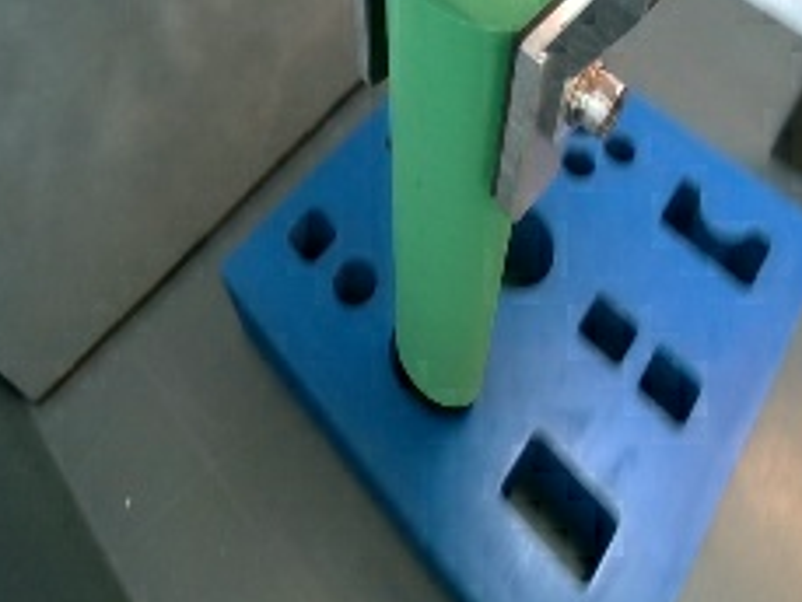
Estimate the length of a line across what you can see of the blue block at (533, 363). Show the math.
Physical span ≈ 23.3 cm
Opposite edges: (391, 506), (732, 165)
Span in pixels = √((732 - 391)² + (506 - 165)²) = 482 px
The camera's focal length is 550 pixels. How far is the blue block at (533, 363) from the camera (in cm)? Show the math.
Depth = focal length × physical span / span in pixels = 550 × 23.3 / 482 = 26.6 cm
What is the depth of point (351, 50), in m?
0.40
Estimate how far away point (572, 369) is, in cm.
25.4
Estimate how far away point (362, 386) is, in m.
0.25
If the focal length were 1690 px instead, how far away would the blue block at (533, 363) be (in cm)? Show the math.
Depth = focal length × physical span / span in pixels = 1690 × 23.3 / 482 = 81.7 cm
